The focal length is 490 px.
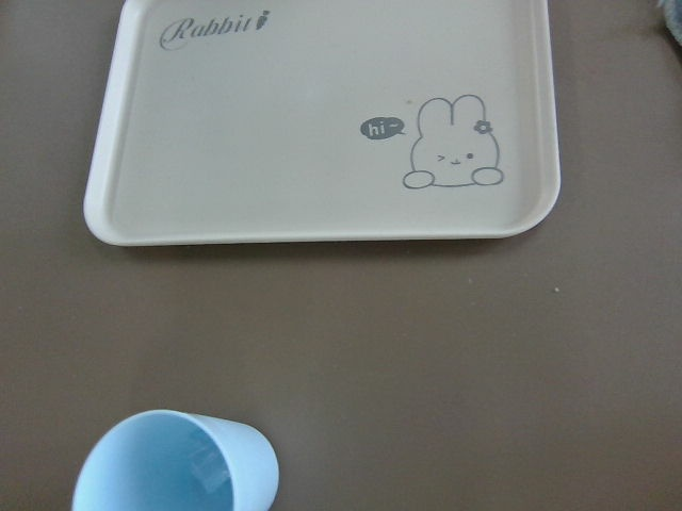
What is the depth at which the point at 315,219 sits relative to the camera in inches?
12.37

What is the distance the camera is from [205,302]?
31.5 centimetres

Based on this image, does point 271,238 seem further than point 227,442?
Yes

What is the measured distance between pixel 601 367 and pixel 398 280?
118 millimetres

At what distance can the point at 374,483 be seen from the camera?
0.876ft

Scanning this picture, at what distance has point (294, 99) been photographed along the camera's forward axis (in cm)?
34.2

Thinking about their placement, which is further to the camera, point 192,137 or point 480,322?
point 192,137

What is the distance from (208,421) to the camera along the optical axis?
0.224 meters

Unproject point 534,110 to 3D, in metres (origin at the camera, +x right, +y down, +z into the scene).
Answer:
(0.118, -0.088, 0.303)

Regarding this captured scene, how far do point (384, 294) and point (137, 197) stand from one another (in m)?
0.187

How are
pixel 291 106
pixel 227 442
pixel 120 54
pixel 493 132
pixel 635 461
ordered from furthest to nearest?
pixel 120 54 → pixel 291 106 → pixel 493 132 → pixel 635 461 → pixel 227 442

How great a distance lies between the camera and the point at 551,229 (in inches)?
11.23

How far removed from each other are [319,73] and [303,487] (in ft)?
0.868

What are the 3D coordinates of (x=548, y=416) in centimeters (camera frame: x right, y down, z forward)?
(10.9, 8.6, 26.0)

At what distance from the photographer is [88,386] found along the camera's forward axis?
31.5cm

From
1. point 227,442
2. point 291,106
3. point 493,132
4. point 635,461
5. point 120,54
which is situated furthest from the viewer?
point 120,54

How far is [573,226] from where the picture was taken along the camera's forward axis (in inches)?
11.16

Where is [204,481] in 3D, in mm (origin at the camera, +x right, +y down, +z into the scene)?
(-78, 128, 277)

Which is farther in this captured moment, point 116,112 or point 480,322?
point 116,112

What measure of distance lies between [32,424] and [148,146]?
0.201 metres

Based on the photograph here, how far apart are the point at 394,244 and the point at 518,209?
0.075m

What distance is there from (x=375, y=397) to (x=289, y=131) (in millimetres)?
183

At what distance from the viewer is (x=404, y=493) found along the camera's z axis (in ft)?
0.863
